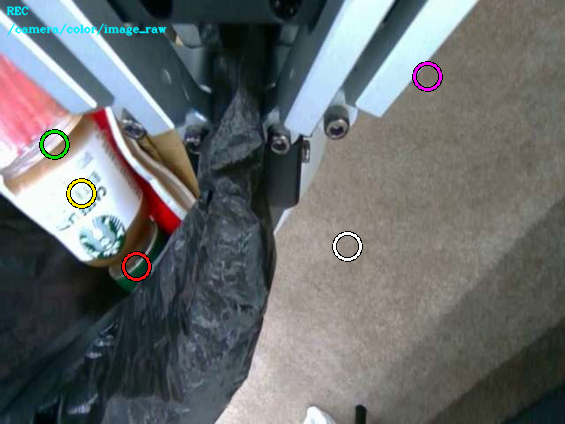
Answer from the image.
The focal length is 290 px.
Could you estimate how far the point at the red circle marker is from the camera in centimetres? 19.3 cm
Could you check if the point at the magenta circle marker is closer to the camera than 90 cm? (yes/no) yes
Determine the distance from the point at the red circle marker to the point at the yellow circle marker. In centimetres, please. 5.4 cm
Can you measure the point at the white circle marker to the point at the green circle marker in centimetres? 44.4 cm
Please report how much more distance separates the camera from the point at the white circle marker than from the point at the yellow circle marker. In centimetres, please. 36.2 cm
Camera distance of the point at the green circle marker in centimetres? 13.9 cm
